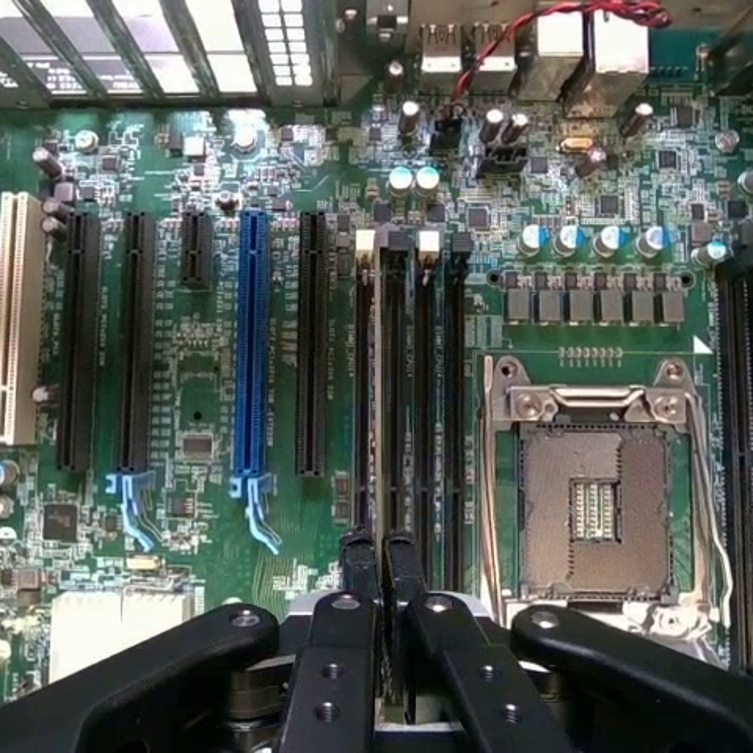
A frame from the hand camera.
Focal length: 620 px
(1) If I tell a helper to swap the empty processor socket at (x=598, y=502) with the ram at (x=380, y=392), in which direction would they carry the ram at (x=380, y=392) across the image, right or left?
Solution: Right
(2) If the empty processor socket at (x=598, y=502) tows the ram at (x=380, y=392) behind it, which way is the pair heading in the image, right or left?
Solution: Right
